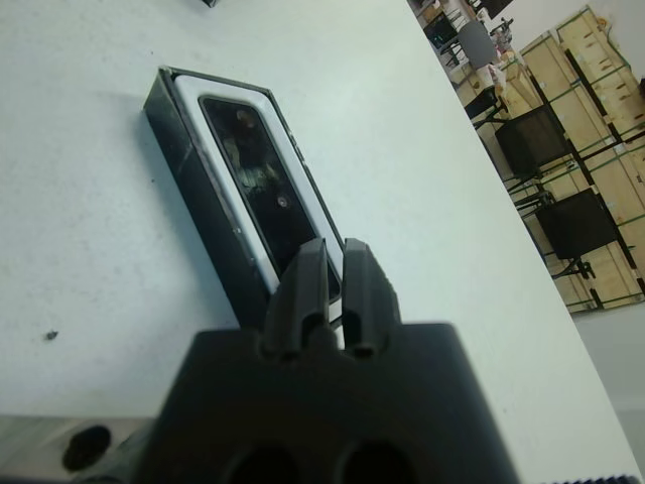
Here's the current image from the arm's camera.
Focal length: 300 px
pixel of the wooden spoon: not found
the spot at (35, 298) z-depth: 7.2 centimeters
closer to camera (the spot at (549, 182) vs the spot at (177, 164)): the spot at (177, 164)
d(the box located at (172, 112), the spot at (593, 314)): 298.5 centimeters
